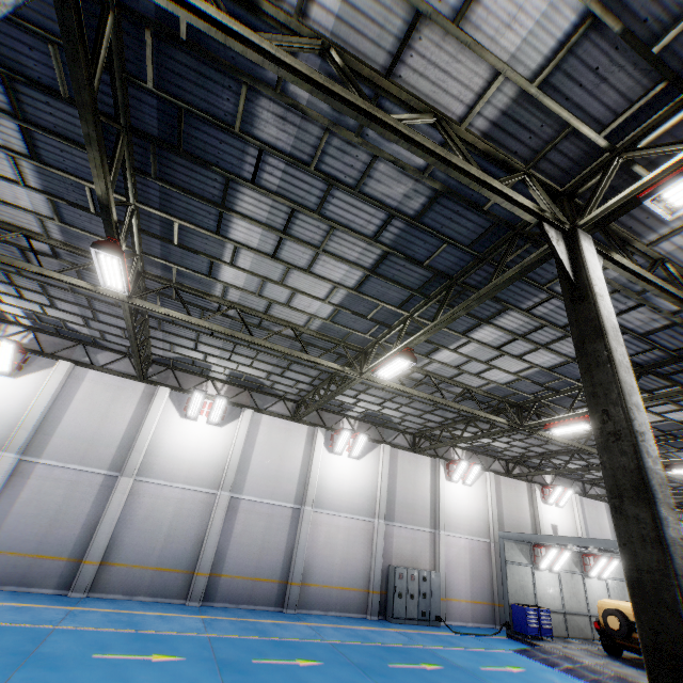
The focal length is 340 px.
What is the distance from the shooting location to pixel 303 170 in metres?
6.60

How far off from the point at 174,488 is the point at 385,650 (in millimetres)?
10153

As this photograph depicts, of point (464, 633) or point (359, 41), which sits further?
point (464, 633)

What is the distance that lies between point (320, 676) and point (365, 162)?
39.9ft

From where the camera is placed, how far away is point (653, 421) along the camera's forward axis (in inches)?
571

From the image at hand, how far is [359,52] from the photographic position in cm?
488

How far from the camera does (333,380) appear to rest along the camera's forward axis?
48.8 ft

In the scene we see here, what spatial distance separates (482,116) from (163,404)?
52.5 ft

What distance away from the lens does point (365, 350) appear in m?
12.2

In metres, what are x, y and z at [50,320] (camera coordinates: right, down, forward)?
(-12.03, -0.86, 14.13)

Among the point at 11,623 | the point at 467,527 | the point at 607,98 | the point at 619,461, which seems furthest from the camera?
the point at 467,527

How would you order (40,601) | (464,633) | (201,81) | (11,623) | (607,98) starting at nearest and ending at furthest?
(607,98)
(201,81)
(11,623)
(40,601)
(464,633)

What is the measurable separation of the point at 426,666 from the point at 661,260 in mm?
12987

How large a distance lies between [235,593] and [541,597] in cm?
1571

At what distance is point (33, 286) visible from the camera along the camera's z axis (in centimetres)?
1189

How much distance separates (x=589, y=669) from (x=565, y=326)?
1336 centimetres

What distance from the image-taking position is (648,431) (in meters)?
4.02

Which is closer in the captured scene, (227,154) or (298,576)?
(227,154)

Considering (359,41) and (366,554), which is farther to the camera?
(366,554)

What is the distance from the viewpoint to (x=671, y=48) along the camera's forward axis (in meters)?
4.39

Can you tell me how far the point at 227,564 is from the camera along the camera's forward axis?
1446cm

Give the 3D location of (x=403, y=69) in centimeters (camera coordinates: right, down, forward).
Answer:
(91, -396, 498)

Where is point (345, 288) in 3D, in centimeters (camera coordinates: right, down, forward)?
(10, -147, 948)
